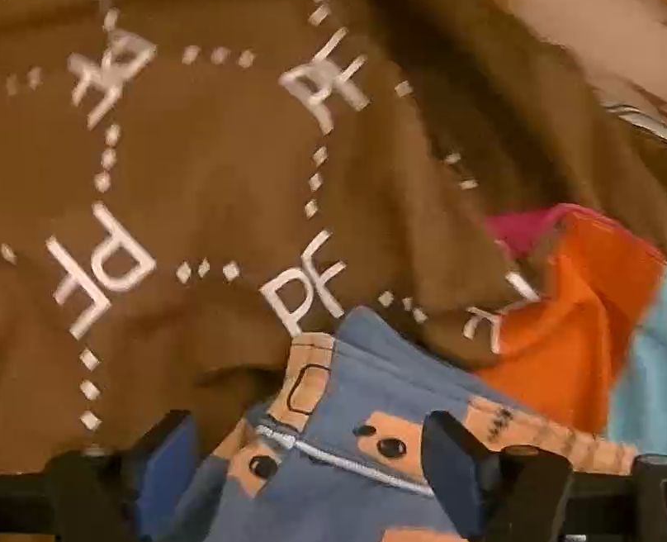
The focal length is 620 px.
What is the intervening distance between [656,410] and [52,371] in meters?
0.195

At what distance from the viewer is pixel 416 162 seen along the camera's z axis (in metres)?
0.191

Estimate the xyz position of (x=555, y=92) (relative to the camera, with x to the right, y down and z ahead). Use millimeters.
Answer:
(90, -72, 230)

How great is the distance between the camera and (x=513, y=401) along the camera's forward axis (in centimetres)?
18.3

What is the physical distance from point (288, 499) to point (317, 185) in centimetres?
9.5

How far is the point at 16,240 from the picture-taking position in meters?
0.160

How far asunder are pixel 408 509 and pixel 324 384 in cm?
4.6

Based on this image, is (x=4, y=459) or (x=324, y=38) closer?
(x=4, y=459)

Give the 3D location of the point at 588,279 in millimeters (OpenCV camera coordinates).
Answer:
(88, 3, 199)

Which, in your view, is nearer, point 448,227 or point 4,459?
point 4,459

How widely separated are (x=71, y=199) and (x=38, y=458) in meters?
0.076

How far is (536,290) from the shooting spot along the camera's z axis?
0.187m

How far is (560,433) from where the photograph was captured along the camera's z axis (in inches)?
7.17

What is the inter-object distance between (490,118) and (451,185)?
0.189 ft

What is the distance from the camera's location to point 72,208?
0.163 m

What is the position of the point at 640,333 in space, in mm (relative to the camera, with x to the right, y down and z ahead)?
(105, 21, 190)

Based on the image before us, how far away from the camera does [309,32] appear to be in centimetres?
19.4

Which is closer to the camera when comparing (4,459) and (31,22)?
(4,459)

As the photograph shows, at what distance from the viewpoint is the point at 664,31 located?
0.315 metres

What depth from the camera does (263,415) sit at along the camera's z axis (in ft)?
0.577

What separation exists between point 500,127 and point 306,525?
0.529ft
